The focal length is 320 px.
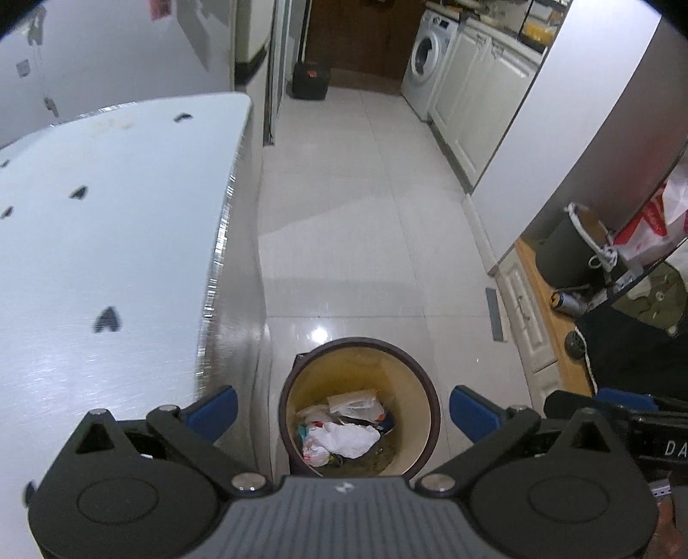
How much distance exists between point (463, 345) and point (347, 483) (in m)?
1.172

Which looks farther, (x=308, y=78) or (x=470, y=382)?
(x=308, y=78)

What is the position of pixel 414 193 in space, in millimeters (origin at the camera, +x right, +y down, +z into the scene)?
(363, -610, 1511)

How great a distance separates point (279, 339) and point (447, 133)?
5.259 feet

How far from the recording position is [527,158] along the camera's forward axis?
1006mm

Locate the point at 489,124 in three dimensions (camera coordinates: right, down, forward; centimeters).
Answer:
(71.7, -92.4, 123.7)

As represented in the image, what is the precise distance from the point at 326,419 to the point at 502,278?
3.467ft

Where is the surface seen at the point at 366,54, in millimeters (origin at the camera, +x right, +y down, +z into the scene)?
(209, -2247, 2094)

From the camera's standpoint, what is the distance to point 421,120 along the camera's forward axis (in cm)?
196.1

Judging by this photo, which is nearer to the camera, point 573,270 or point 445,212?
point 573,270

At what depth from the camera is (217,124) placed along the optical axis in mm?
365

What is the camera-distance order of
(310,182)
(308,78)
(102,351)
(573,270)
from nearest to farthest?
(102,351) → (573,270) → (310,182) → (308,78)

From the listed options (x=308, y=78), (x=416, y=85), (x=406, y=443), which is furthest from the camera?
(x=416, y=85)

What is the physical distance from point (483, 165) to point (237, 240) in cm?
145.0

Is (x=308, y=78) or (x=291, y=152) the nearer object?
(x=291, y=152)

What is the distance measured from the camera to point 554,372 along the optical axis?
93.1 centimetres

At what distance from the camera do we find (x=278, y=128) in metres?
1.636

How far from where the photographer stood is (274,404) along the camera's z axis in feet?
3.010

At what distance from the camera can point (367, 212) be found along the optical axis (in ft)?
4.544

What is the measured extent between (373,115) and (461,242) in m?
1.181

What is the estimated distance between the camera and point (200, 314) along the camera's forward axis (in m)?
0.235

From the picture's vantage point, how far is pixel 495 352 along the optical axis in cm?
114.5

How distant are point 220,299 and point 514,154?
1337 millimetres
